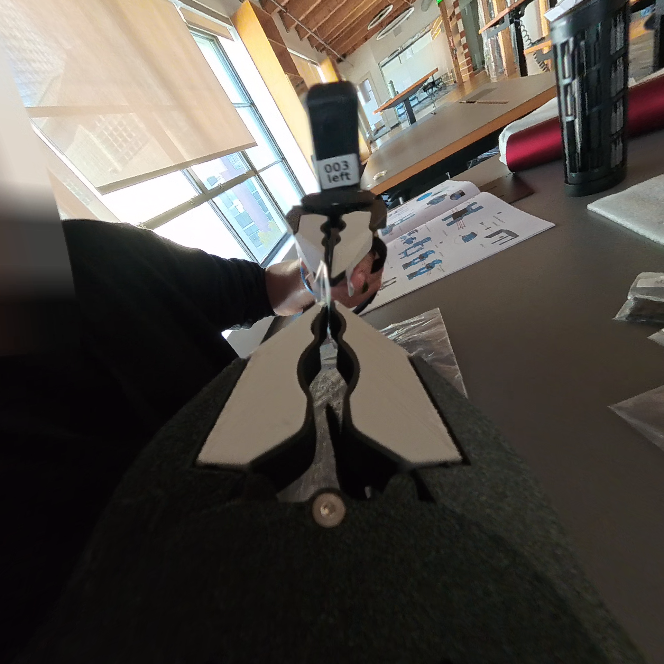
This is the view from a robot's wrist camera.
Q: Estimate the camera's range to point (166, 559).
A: Approx. 5 centimetres.
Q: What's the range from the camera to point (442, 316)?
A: Approx. 31 centimetres.
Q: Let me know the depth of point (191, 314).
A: Approx. 40 centimetres.
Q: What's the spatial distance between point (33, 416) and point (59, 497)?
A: Approx. 7 centimetres.
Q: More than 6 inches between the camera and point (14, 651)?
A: Yep.
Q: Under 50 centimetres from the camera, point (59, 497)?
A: Yep.
